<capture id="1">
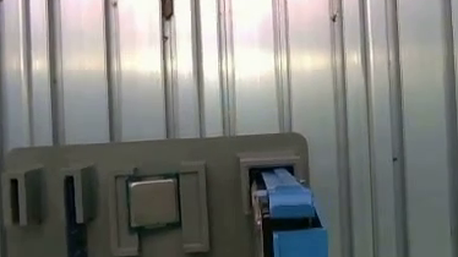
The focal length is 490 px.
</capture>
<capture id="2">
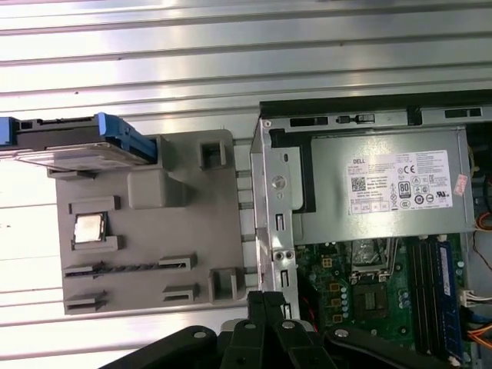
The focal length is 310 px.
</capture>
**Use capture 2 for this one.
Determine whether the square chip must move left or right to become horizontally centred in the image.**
left

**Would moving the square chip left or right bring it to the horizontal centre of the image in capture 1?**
right

